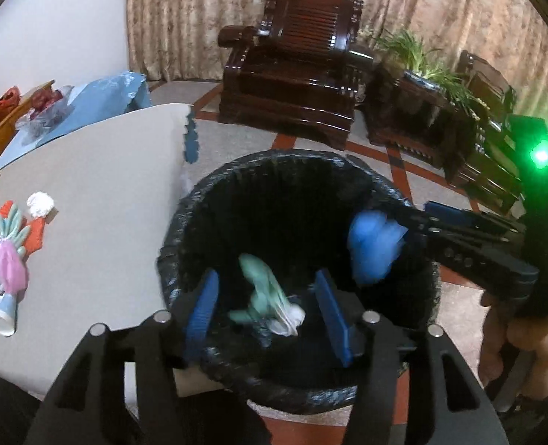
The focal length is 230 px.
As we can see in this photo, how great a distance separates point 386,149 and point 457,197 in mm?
616

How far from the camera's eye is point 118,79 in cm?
65.4

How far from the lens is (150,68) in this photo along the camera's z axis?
1.753 meters

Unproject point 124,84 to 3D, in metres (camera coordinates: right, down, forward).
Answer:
(-0.645, -0.600, 0.700)

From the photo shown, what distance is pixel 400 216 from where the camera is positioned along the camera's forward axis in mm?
181

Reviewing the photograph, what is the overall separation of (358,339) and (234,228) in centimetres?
28.8

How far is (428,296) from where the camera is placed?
21.9 centimetres

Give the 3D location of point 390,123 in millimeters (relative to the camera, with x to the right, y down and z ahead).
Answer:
(753, -633, 1235)

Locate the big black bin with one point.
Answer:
(303, 383)

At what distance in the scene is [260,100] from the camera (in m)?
1.152

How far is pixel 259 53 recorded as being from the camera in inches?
47.62

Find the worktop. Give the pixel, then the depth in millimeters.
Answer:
[98, 197], 287 millimeters

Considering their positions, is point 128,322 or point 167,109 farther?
point 167,109

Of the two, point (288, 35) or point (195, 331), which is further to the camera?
point (288, 35)

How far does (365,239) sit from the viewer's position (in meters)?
0.246

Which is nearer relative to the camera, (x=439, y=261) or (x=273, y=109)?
(x=439, y=261)

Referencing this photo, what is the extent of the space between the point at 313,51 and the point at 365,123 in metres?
0.675

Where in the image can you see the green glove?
(262, 294)

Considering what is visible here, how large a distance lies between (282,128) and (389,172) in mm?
698

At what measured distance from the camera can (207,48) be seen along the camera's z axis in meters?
1.606
